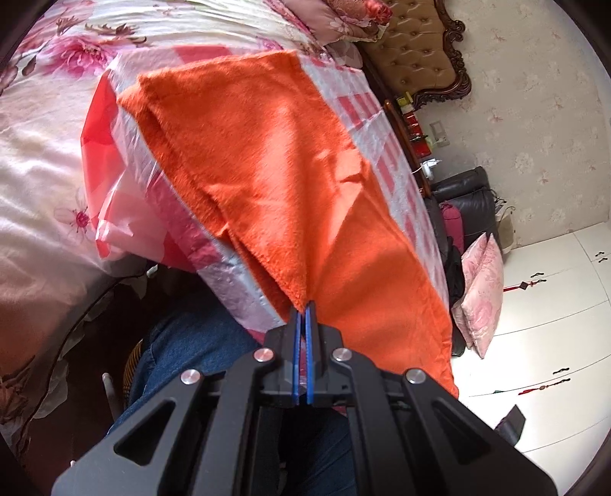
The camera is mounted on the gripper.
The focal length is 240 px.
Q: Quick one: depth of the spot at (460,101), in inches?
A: 41.1 inches
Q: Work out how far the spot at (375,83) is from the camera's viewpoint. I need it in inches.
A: 43.9 inches
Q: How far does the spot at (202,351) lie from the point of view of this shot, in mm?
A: 158 millimeters
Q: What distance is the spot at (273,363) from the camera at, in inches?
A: 2.9 inches
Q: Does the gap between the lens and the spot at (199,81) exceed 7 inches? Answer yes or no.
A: no
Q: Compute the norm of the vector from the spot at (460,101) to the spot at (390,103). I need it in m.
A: 0.662 meters
